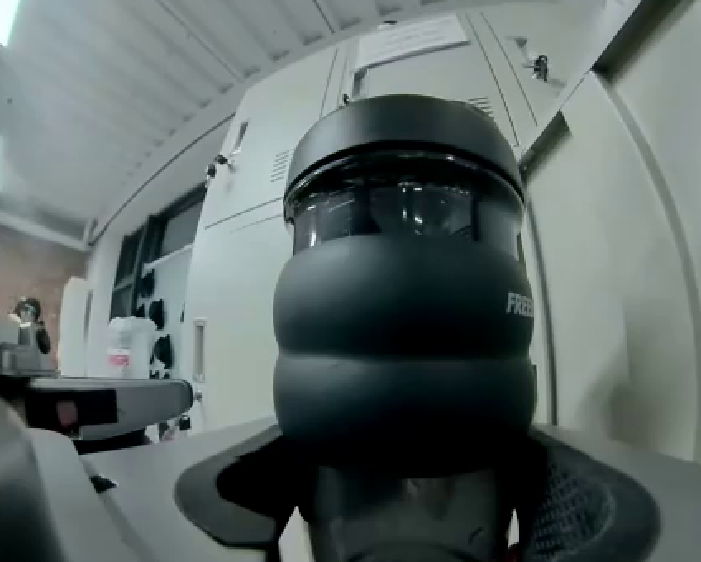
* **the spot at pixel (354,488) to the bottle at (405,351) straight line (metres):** 0.053
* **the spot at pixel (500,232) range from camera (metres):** 0.079
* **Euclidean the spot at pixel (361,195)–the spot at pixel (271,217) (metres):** 0.334
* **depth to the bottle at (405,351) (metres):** 0.066
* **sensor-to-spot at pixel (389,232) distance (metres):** 0.077
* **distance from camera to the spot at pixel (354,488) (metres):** 0.070
